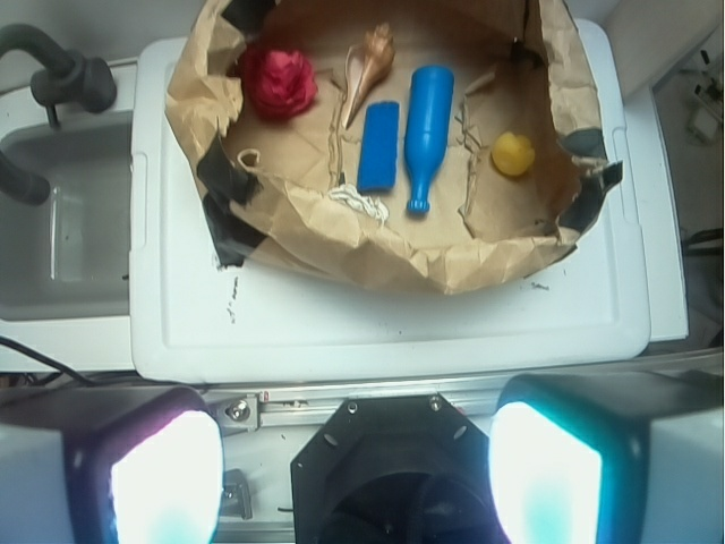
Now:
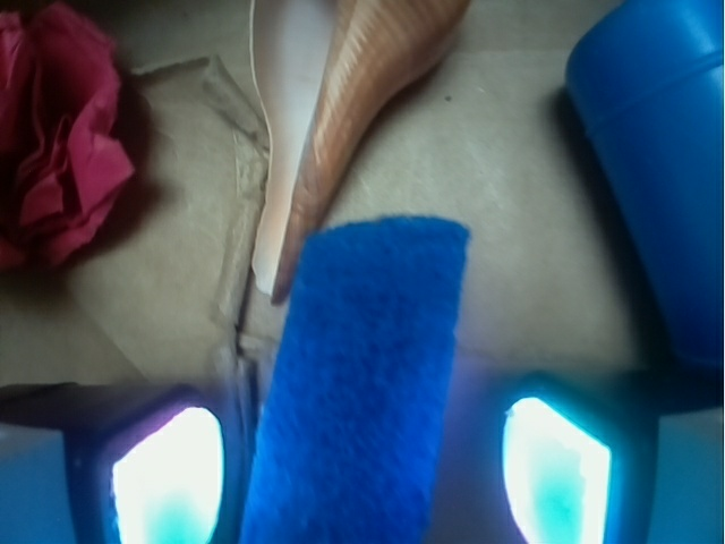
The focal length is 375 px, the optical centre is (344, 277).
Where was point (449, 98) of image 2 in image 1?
[391, 79]
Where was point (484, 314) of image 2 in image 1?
[399, 133]
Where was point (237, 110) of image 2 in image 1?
[338, 81]
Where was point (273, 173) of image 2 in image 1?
[347, 96]
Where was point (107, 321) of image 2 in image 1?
[301, 132]
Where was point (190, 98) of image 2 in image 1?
[325, 78]
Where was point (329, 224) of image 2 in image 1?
[359, 111]
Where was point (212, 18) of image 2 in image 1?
[331, 59]
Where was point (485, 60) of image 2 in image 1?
[398, 72]
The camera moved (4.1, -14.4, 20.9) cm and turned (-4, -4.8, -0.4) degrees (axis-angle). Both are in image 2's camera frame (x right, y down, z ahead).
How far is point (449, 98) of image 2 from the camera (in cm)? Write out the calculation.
Match in image 1: (391, 79)
Lens distortion: small
Without the rotation = (391, 79) rotated by (4, 4.8, 0.4) degrees = (428, 41)
Shift in y = 41 - 98 = -57 px
Pixels from centre = 41 - 277 = -236 px
Depth = (focal length * move down - pixels from centre * move ahead) / shift = (375 * (-14.4) - (-236) * 20.9) / (-57) = (-5400 - (-4932.4)) / (-57) = -467.6 / (-57) = 8.2 cm
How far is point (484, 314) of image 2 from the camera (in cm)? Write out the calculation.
Match in image 1: (399, 133)
Lens distortion: small
Without the rotation = (399, 133) rotated by (4, 4.8, 0.4) degrees = (435, 100)
Shift in y = 100 - 314 = -214 px
Pixels from centre = 100 - 277 = -177 px
Depth = (focal length * move down - pixels from centre * move ahead) / shift = (375 * (-14.4) - (-177) * 20.9) / (-214) = (-5400 - (-3699.3)) / (-214) = -1700.7 / (-214) = 7.9 cm
